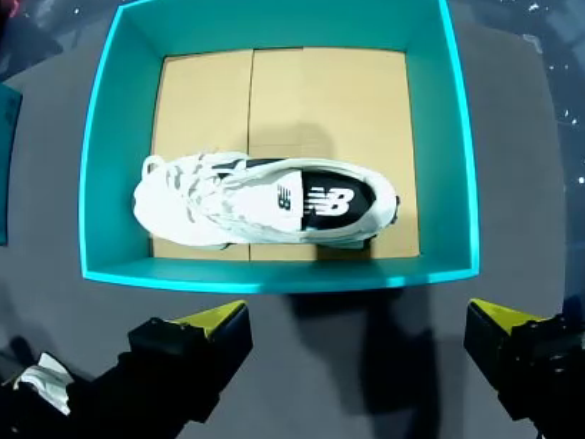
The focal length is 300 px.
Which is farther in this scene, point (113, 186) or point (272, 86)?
point (272, 86)

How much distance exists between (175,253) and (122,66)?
24.1 centimetres

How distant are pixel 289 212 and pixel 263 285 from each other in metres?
0.072

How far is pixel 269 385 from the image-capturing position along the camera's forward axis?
1.222 ft

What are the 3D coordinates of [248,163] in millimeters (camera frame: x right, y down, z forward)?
(-46, -55, 300)

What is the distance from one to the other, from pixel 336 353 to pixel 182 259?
0.756 feet

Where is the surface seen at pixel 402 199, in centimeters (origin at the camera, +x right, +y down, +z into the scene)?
(13.6, -2.4, 35.8)

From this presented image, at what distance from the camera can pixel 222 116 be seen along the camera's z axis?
37.5 centimetres

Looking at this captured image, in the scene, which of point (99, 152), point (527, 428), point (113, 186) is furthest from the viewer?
point (527, 428)

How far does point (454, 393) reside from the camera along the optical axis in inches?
13.86

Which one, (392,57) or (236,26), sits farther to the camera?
(392,57)

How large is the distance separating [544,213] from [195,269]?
48.7 cm

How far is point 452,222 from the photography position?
0.259 meters

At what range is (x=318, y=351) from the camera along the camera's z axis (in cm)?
36.8

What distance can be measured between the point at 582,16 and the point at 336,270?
177.1 centimetres

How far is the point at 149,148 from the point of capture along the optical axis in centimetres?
38.1

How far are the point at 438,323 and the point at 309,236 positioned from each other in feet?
0.760

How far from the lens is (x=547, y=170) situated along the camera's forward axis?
1.138ft

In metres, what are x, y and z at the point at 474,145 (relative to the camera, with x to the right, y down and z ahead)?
(0.249, -0.103, 0.358)

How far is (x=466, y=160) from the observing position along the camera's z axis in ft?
0.737

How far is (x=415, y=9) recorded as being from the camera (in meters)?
0.259

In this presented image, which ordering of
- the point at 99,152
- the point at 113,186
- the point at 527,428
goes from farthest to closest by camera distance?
the point at 527,428 → the point at 113,186 → the point at 99,152
